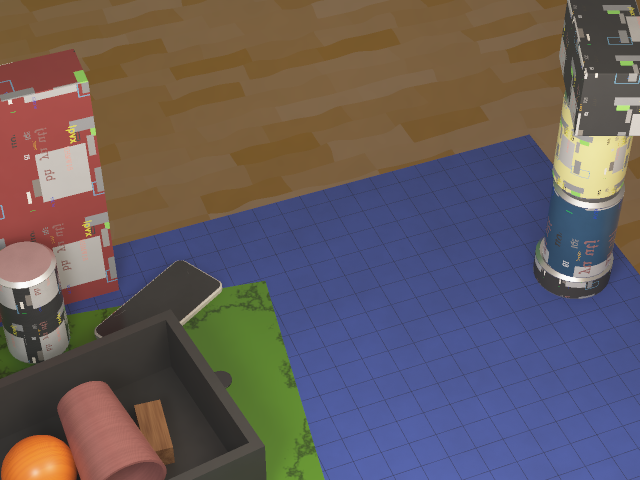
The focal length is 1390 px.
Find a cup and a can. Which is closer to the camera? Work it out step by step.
Cup: pixel (106, 436), depth ≈ 127.8 cm
Can: pixel (581, 232), depth ≈ 144.6 cm
Comparison: 127.8 < 144.6
Closer to the camera: cup
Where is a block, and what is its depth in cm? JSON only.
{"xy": [155, 429], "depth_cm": 136.0}
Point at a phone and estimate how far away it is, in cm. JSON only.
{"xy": [163, 295], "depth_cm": 151.6}
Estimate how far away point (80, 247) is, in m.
1.47
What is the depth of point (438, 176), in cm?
166.9
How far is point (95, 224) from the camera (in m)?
1.46
